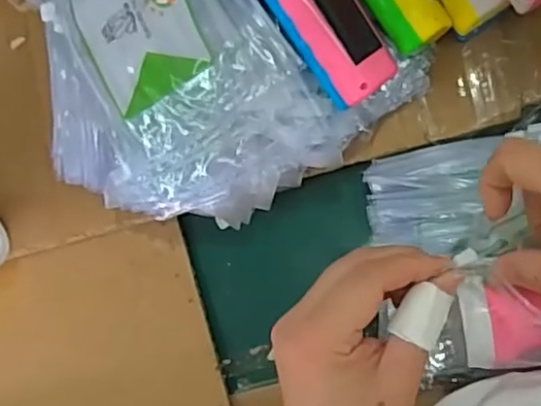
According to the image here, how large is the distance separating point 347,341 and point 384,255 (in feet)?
0.144

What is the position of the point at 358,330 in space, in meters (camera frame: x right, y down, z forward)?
(0.041, 0.058, 0.275)

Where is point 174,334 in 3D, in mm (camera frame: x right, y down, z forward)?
(-65, 94, 456)

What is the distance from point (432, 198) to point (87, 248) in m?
0.255

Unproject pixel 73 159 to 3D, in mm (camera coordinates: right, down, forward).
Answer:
(-130, -29, 453)

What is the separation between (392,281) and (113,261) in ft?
0.847

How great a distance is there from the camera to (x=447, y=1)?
366 millimetres

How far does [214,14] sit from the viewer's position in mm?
365

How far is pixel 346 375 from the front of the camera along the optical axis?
0.271 m

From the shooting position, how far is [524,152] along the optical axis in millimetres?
273

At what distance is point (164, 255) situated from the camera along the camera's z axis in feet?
1.526

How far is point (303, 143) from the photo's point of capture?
0.381 m

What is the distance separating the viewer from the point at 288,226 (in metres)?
0.453

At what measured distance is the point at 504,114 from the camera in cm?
38.2

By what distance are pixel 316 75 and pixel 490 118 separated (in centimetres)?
11.9

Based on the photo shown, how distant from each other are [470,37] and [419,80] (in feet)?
0.143

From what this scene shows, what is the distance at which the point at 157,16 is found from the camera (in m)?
0.383
